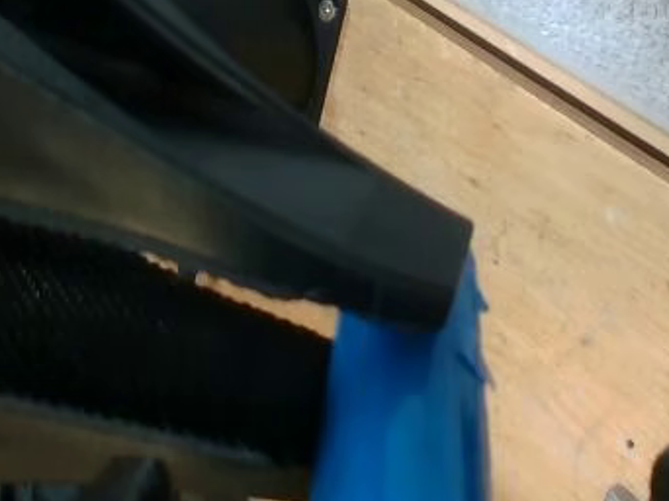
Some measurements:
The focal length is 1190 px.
depth at the surface at (106, 32)	6 inches
estimated depth of the surface at (624, 98)	14 inches
distance camera to the surface at (491, 239)	16 inches
